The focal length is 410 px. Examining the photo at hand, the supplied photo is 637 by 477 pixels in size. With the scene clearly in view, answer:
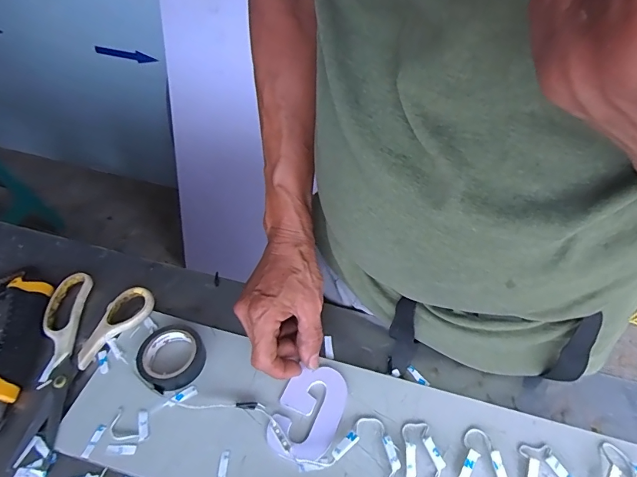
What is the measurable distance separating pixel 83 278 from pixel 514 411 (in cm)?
46.2

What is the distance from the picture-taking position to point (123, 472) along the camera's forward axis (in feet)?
1.160

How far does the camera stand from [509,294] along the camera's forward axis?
0.249 m

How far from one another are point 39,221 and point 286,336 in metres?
1.357

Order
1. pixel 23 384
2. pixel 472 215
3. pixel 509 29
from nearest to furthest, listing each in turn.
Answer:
pixel 509 29
pixel 472 215
pixel 23 384

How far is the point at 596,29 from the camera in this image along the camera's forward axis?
0.075m

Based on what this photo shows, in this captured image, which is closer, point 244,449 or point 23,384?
point 244,449

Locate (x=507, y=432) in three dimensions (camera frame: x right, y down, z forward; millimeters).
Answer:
(169, 173, 351)

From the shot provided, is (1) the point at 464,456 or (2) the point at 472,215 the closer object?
(2) the point at 472,215

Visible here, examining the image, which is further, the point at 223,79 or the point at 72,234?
the point at 72,234

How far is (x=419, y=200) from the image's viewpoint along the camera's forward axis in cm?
23.3

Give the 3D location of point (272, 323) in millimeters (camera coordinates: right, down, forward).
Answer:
(-39, 74, 357)

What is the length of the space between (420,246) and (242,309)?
18.4cm

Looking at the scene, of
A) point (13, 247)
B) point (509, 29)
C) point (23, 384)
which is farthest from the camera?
point (13, 247)

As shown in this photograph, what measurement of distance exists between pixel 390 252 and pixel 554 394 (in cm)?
24.6

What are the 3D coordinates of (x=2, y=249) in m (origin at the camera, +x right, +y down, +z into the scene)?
(-0.368, 0.013, 0.511)

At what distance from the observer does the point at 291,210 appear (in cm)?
38.4

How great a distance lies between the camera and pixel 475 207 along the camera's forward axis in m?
0.220

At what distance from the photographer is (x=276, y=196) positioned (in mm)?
388

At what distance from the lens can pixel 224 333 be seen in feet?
1.415

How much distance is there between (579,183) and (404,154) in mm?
99

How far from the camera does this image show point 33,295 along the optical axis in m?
0.444

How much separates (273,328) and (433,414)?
0.165 meters
